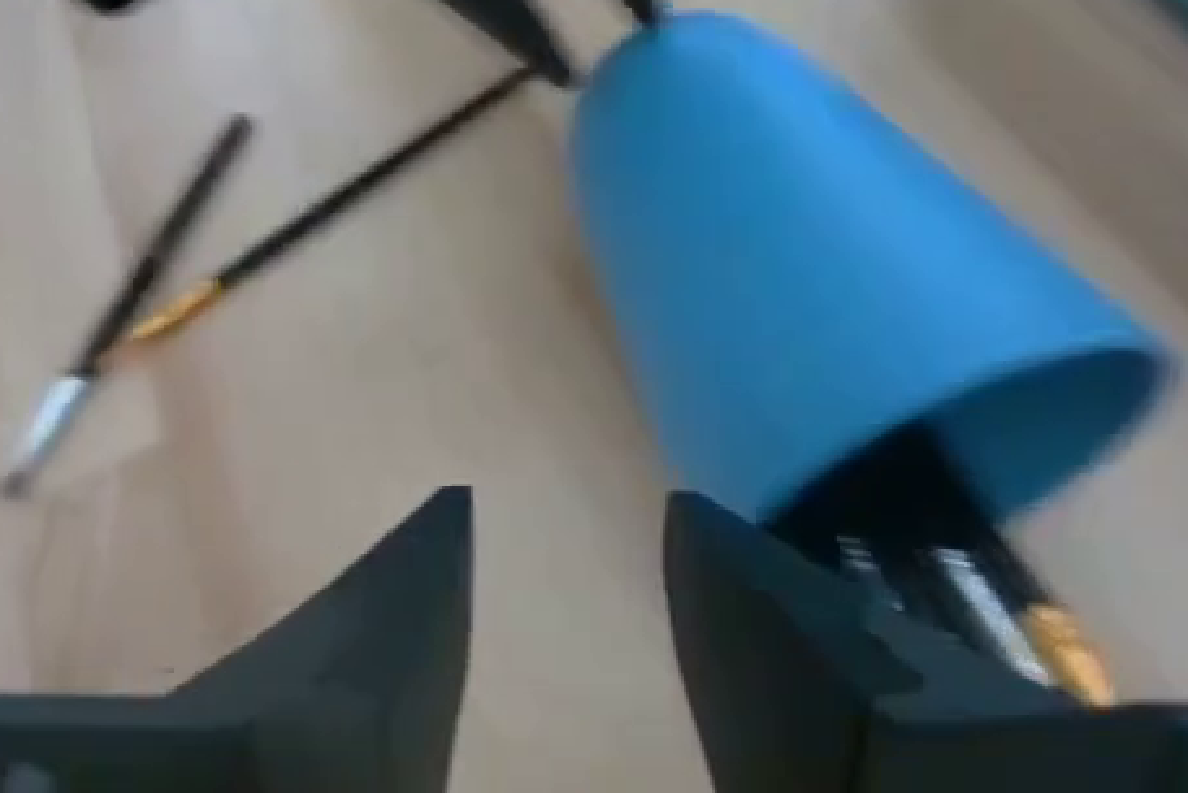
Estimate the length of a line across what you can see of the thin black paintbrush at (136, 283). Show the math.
Actual span: about 14.1 cm
Opposite edges: (6, 492), (242, 115)
Span in the image = sqrt((242 - 6)^2 + (492 - 115)^2) = 445 px
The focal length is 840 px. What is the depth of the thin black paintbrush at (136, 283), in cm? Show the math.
Depth = focal length * actual span / span in the image = 840 * 14.1 / 445 = 26.6 cm
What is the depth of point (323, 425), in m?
0.227
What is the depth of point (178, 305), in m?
0.249
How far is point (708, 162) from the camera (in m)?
0.156
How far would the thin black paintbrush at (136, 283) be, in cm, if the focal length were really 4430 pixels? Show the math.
Depth = focal length * actual span / span in the image = 4430 * 14.1 / 445 = 140.4 cm
